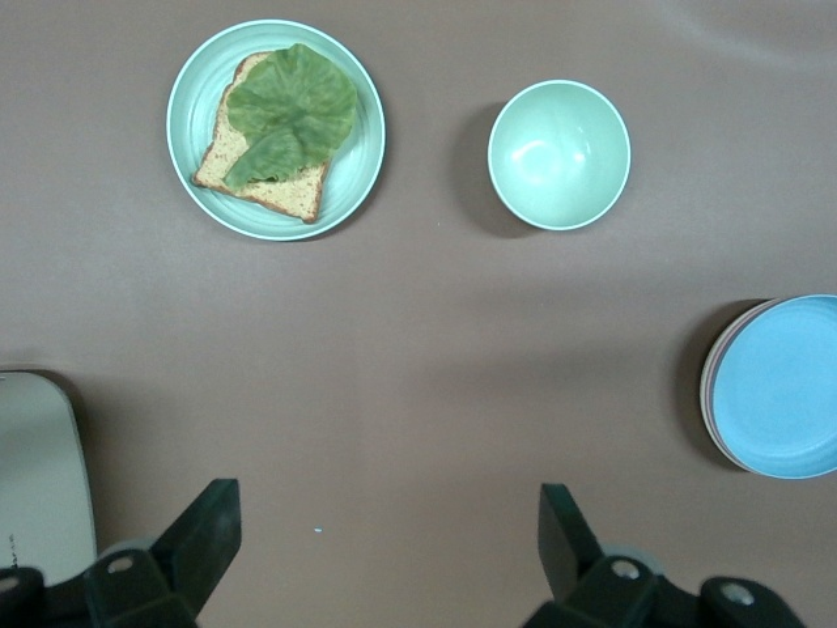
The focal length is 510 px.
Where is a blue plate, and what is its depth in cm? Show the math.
Position in the image: (202, 81)
Opposite edges: (168, 130), (385, 130)
Size in the image = 385 - 168 = 217 px
True size ≈ 19.9 cm
Distance from the camera = focal length · true size / size in the image = 510 · 19.9 / 217 = 46.8 cm
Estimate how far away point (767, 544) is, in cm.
58.2
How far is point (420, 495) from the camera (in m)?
0.538
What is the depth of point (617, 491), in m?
0.559
